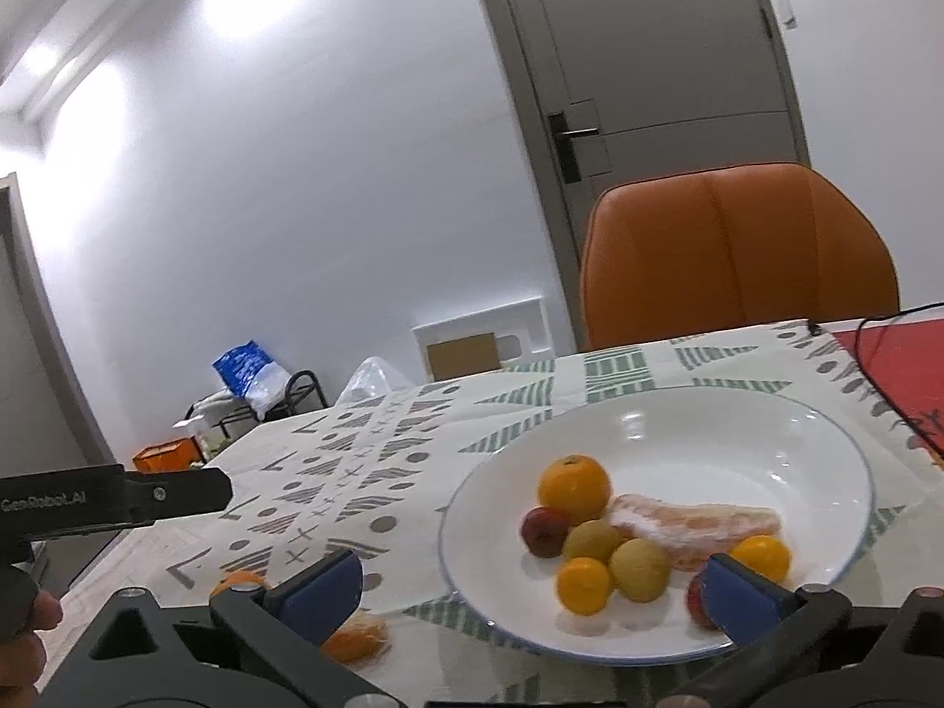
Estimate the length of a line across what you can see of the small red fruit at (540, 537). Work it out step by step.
Physical size ≈ 2.5 cm
Opposite edges: (534, 556), (551, 511)
Size in the image = √((551 − 534)² + (556 − 511)²) = 48 px
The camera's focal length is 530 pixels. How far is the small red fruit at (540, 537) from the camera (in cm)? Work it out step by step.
Distance = focal length × physical size / size in the image = 530 × 2.5 / 48 = 27.6 cm
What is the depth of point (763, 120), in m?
1.342
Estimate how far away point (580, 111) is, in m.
1.426
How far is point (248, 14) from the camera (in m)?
1.312
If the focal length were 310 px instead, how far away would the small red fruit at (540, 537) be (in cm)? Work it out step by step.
Distance = focal length × physical size / size in the image = 310 × 2.5 / 48 = 16.1 cm
